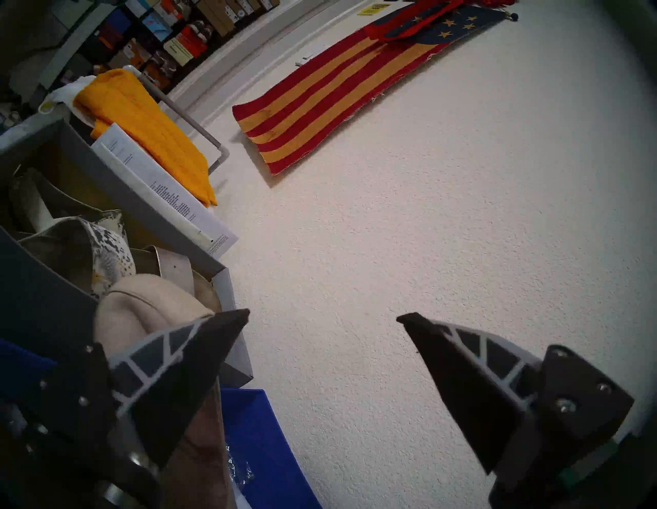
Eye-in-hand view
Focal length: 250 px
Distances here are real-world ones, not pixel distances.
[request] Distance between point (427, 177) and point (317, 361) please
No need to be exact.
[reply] approx 30 cm
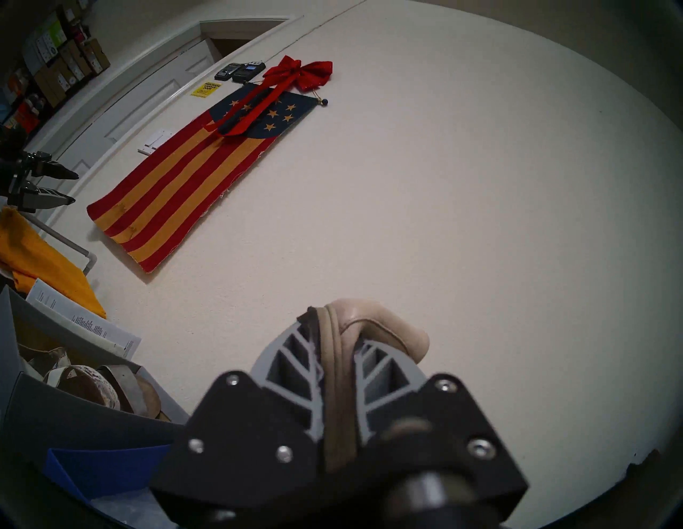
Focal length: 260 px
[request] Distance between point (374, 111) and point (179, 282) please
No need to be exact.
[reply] approx 72 cm
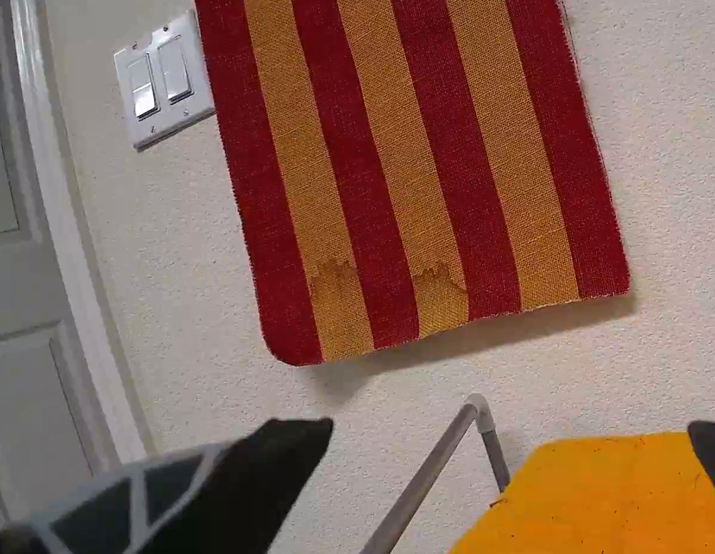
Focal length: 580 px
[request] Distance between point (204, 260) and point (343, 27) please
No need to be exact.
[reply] approx 27 cm
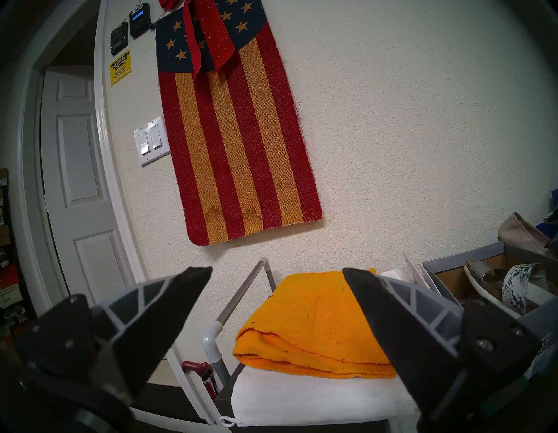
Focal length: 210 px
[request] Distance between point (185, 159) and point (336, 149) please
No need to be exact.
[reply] approx 37 cm
